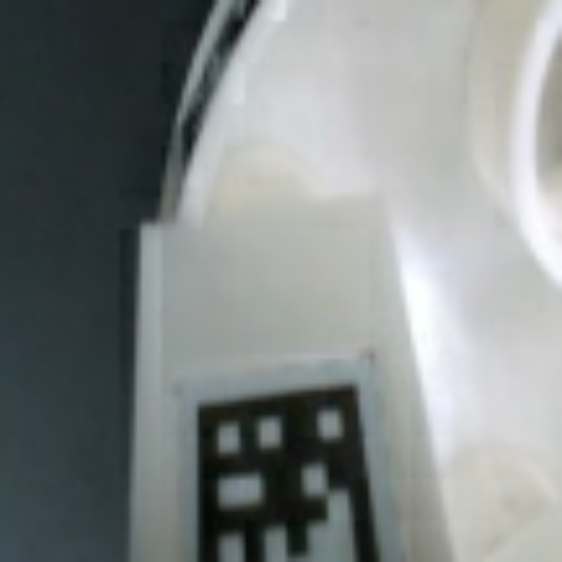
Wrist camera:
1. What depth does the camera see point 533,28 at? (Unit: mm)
roughly 123 mm
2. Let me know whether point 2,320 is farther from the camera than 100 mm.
yes
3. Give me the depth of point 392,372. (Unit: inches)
roughly 3.5 in
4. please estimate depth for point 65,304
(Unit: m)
roughly 0.150 m
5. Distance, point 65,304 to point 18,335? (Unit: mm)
roughly 9 mm
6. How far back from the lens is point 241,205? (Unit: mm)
roughly 146 mm
